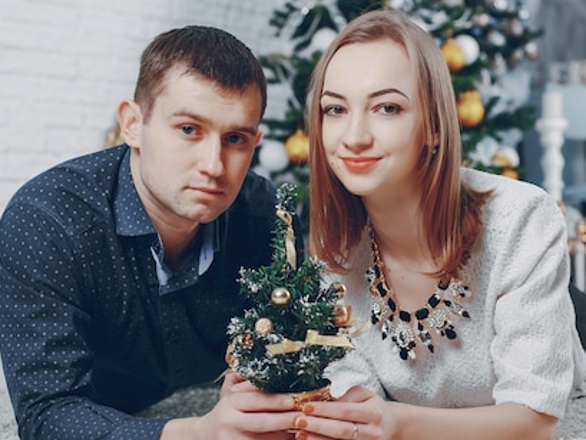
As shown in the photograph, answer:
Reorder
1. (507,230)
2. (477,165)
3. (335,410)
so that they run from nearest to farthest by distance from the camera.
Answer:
1. (335,410)
2. (507,230)
3. (477,165)

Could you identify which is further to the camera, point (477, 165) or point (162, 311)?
point (477, 165)

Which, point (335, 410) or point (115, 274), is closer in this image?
point (335, 410)

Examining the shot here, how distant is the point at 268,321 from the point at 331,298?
11 centimetres

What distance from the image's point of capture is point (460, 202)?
1495mm

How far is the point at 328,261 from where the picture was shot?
156 cm

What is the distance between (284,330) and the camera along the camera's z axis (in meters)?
1.22

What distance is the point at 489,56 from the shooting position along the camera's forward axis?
143 inches

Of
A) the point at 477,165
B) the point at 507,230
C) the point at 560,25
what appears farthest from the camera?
the point at 560,25

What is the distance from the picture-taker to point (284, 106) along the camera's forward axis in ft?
13.3

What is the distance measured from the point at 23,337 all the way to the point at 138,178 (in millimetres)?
334

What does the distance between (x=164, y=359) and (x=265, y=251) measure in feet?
0.92

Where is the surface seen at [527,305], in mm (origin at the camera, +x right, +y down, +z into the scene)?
(367, 134, 1425)

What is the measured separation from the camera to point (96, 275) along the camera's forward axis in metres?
1.55

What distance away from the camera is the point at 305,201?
2974mm

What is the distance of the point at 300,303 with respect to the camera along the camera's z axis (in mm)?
1215

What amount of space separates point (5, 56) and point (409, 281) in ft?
6.71

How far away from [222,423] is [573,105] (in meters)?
3.68

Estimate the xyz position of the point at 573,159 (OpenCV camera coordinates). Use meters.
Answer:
(1.54, -0.33, 4.99)

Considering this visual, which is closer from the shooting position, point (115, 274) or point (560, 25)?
point (115, 274)

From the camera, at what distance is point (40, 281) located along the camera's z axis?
4.78ft

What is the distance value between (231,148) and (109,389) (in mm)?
601

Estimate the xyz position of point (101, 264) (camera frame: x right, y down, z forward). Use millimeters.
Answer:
(-321, 74, 1552)
